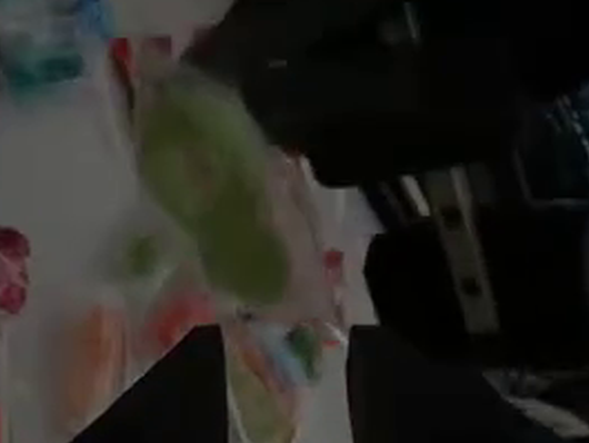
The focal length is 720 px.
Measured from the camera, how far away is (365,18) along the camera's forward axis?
0.503 feet

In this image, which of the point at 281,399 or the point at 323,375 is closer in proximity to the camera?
the point at 281,399

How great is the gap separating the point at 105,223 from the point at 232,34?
19.2cm

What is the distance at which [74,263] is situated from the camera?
288 millimetres

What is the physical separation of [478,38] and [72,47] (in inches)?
8.24

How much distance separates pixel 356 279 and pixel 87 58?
328mm

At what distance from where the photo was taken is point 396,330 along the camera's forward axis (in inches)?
8.54

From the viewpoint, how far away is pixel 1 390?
0.755ft

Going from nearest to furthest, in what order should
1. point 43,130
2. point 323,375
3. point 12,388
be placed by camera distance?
point 12,388
point 43,130
point 323,375

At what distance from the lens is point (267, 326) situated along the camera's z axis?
41.6 centimetres

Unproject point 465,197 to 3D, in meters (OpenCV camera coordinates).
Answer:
(0.044, -0.006, 0.193)

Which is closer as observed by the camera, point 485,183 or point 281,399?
point 485,183

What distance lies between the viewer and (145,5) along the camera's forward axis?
1.347ft

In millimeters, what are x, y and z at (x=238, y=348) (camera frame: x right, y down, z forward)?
(-31, 67, 385)

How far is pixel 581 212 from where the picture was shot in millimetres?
187

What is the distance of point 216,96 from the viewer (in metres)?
0.13

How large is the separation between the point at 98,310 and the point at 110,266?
0.02 meters
